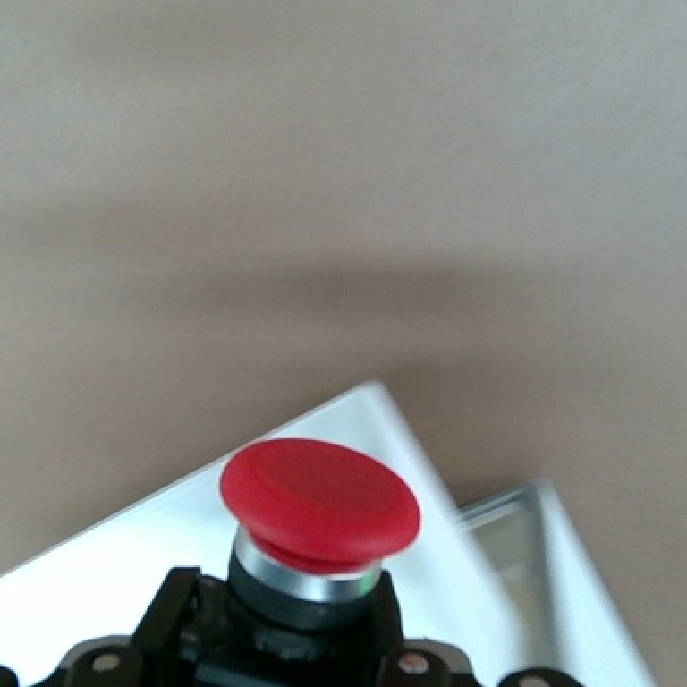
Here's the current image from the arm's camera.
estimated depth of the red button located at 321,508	13 cm
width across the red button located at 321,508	4 cm
